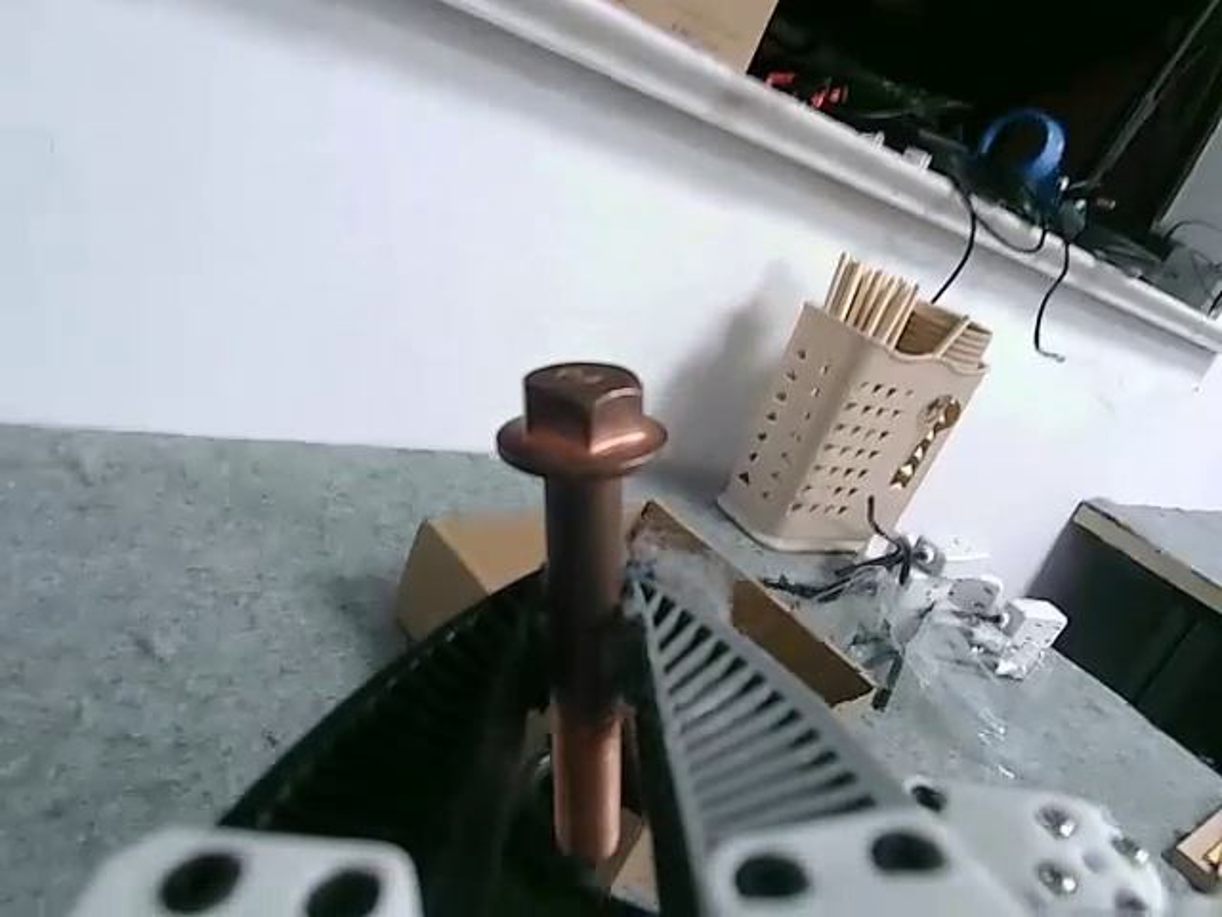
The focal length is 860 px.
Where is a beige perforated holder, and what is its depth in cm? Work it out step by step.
Position in the image: (854, 421)
Edge pixels: (801, 549), (889, 350)
Apparent size = sqrt((889 - 801)^2 + (549 - 350)^2) = 218 px
Actual size: about 15.7 cm
Distance from the camera = focal length * actual size / apparent size = 860 * 15.7 / 218 = 61.9 cm
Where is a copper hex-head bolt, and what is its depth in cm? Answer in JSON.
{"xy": [583, 434], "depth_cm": 10.0}
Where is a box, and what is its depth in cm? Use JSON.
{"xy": [464, 554], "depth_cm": 33.9}
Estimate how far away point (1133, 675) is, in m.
1.279
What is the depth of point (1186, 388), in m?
1.214
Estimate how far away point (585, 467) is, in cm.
10.0
